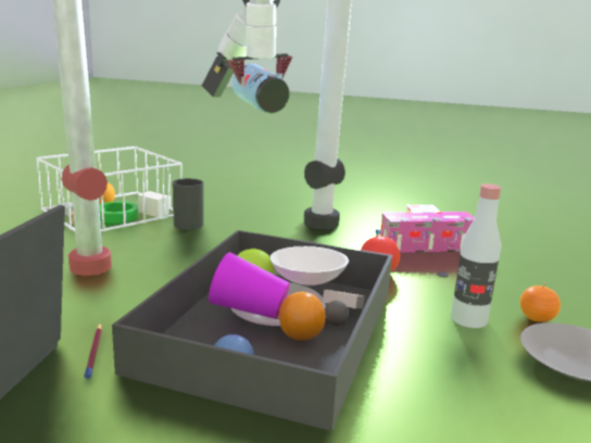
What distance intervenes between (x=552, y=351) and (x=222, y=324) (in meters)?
0.51

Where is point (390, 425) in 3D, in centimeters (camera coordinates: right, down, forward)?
(11.5, 24.6, 68.1)

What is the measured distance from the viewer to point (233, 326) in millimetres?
880

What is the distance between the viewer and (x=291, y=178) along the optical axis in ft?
5.83

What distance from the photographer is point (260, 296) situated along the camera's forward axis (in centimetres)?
81.8

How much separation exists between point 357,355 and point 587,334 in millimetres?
385

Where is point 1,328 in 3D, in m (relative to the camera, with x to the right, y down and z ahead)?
(-0.344, 0.125, 0.658)

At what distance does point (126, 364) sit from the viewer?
2.423 feet

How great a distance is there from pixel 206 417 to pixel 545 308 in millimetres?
576

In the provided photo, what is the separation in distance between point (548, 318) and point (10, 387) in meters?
0.81

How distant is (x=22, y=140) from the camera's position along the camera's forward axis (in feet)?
6.96

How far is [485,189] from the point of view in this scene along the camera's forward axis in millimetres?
865

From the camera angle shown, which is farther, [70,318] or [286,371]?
[70,318]

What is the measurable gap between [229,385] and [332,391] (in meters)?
0.13

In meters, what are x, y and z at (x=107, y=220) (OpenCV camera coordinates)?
(-0.438, -0.001, 1.306)

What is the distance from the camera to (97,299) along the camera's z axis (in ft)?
3.12

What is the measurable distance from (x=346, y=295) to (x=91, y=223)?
18.74 inches

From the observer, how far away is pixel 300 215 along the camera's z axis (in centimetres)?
143.0

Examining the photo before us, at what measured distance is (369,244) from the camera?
1078mm
